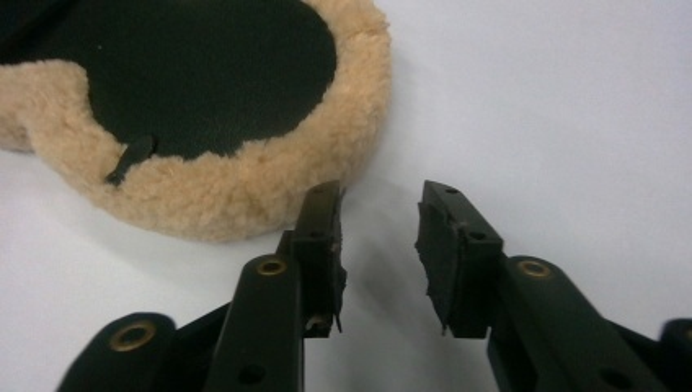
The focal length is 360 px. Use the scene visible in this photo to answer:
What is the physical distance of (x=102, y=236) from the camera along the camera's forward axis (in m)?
0.127

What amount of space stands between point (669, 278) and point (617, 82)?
91mm

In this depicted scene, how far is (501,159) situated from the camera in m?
0.143

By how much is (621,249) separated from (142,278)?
169 millimetres

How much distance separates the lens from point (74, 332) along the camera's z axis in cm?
11.3

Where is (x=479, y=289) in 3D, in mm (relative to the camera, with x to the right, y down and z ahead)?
(28, 19, 73)

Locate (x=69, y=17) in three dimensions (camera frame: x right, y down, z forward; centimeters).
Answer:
(-11.0, -7.1, 14.1)

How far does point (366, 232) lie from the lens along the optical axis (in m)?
0.129

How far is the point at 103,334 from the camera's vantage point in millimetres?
56

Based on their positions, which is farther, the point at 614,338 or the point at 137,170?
the point at 137,170

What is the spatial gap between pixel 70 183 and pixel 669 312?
0.198m

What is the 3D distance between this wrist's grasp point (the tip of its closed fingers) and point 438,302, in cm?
3.7

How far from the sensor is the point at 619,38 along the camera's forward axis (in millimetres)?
176

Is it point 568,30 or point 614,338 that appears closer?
point 614,338

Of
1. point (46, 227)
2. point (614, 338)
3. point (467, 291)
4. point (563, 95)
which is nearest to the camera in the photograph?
point (614, 338)

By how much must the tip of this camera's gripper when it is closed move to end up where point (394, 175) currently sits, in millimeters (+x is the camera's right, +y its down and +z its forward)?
(10, -14, 27)

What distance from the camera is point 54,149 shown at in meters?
0.110

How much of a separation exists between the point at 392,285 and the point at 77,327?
0.103 meters

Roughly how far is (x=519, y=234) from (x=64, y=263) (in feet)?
0.531

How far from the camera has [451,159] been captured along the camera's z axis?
14.3cm

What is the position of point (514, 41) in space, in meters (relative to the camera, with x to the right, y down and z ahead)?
(0.084, -0.076, 0.174)

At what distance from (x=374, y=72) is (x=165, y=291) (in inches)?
4.05

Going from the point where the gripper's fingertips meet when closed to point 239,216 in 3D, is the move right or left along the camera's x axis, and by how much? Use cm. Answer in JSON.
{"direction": "left", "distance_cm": 4.0}

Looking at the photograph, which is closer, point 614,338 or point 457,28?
point 614,338

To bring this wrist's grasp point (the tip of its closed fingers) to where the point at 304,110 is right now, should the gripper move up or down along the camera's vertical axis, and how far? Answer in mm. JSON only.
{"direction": "up", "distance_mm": 35}

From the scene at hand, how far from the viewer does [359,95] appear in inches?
4.67

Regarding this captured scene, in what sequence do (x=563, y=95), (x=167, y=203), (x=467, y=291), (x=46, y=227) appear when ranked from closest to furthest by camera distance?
(x=467, y=291) → (x=167, y=203) → (x=46, y=227) → (x=563, y=95)
